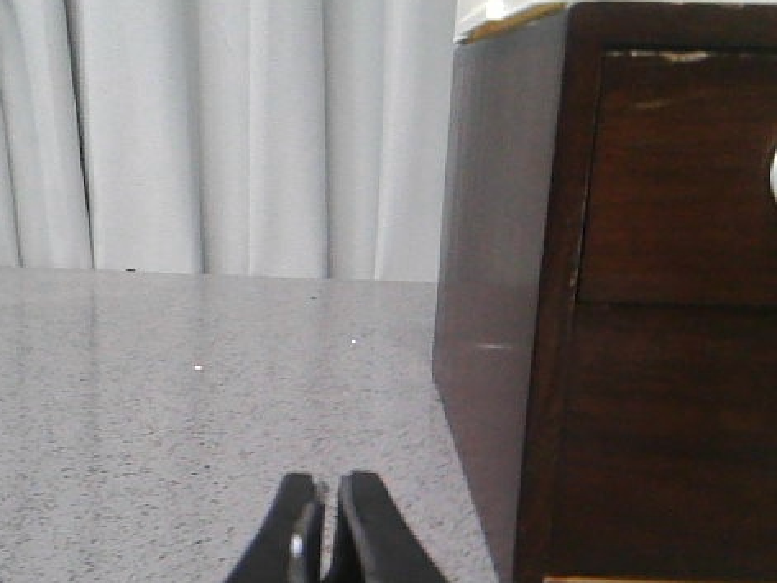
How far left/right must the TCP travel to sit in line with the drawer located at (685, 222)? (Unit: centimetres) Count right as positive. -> 11.6
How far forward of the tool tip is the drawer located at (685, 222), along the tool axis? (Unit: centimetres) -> 15.4
